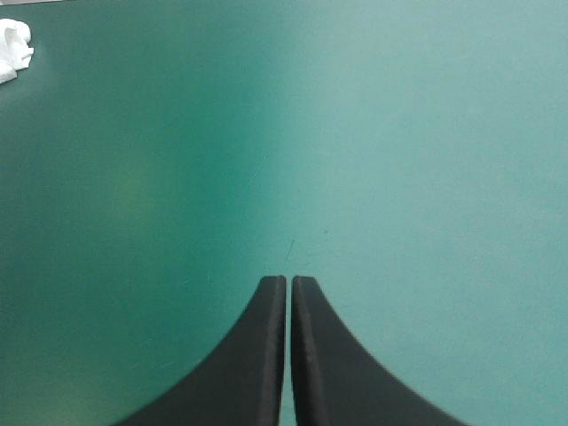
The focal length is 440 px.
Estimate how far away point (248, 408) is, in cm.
6.2
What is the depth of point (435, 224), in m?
0.429
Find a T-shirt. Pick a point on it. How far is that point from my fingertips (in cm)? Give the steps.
Where the fingertips would meet: at (288, 307), depth ≈ 12.2 cm
T-shirt: at (14, 43), depth ≈ 63.4 cm
Ahead = object depth − fingertip depth = 63.4 − 12.2 = 51.2 cm
Right of the fingertips ≈ -38.6 cm
Down from the fingertips ≈ -24.7 cm
Straight-line distance = √(ahead² + right² + down²) = √(51.2² + (-38.6)² + (-24.7)²) = 68.7 cm
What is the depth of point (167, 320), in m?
0.424
